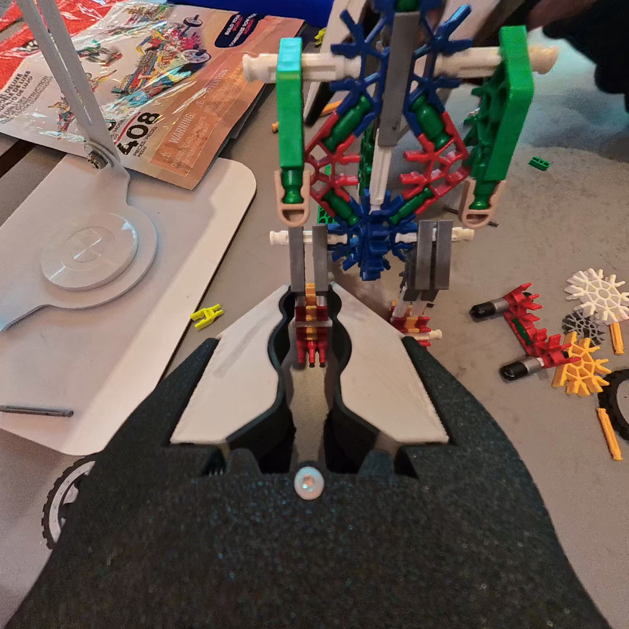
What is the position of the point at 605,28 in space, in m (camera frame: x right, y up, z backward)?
(0.193, 0.190, -0.176)

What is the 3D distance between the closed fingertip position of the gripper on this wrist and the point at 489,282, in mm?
124

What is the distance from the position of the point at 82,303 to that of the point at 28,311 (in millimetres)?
33

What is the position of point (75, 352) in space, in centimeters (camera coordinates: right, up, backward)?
(-14.6, -2.3, -16.2)

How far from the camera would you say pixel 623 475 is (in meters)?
0.138

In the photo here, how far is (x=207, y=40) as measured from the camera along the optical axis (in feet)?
0.893

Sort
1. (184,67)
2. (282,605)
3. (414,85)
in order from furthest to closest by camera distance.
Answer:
(184,67) → (414,85) → (282,605)

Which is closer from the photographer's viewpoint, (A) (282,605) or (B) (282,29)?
(A) (282,605)

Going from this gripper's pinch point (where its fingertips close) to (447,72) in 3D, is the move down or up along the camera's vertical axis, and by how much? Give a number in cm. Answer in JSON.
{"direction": "up", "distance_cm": 5.3}

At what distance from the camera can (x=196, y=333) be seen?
16.9cm

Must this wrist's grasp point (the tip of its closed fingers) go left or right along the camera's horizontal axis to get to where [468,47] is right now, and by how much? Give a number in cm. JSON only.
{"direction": "right", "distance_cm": 4.2}

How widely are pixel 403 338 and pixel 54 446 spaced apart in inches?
7.45

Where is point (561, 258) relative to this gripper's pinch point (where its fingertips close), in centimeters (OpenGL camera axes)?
(17.5, 2.4, -3.5)

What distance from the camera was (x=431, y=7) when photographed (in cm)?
6.2

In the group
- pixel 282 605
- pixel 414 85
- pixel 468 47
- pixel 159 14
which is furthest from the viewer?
pixel 159 14

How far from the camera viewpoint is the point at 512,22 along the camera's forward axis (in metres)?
0.124

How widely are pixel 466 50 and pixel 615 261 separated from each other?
0.206 m

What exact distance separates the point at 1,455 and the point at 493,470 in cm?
23.1

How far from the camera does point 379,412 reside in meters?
0.069

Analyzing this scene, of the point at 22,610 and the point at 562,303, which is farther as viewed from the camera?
the point at 562,303

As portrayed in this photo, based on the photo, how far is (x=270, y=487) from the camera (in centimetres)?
5.1

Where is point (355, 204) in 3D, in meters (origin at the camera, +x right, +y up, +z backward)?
(0.016, 0.043, -0.103)

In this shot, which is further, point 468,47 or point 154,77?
point 154,77

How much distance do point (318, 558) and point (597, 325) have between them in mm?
219

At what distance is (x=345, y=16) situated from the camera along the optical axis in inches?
2.89

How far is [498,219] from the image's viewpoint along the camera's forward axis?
0.200 meters

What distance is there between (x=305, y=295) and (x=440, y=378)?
0.231 feet
